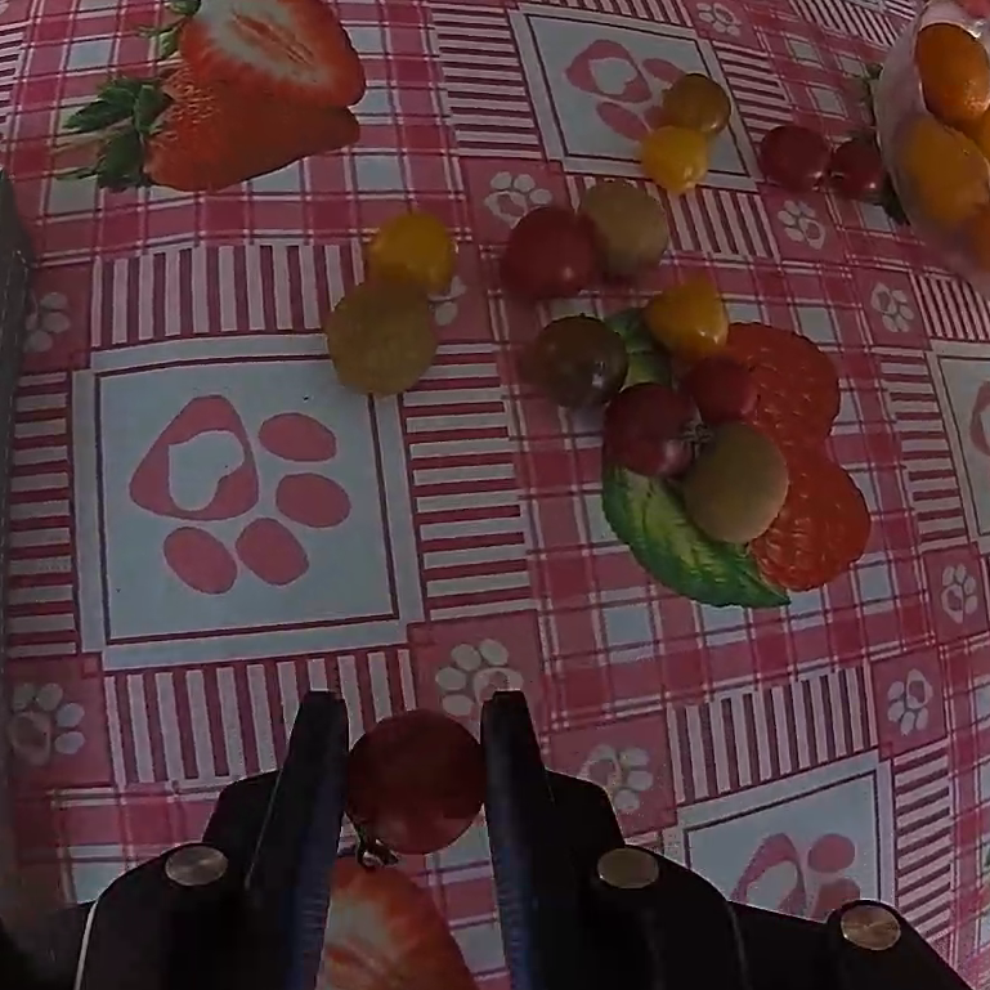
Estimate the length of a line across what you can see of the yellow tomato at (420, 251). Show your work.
Physical span ≈ 2.0 cm
Endpoints: (373, 234), (453, 263)
Span in pixels = sqrt((453 - 373)^2 + (263 - 234)^2) = 85 px
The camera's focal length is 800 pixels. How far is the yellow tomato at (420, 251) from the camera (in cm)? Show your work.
Distance from the camera = focal length * physical span / span in pixels = 800 * 2.0 / 85 = 18.8 cm
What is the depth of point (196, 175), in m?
0.185
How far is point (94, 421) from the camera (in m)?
0.169
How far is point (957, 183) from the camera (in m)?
0.201
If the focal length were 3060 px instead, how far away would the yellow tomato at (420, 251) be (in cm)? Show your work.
Distance from the camera = focal length * physical span / span in pixels = 3060 * 2.0 / 85 = 72.0 cm
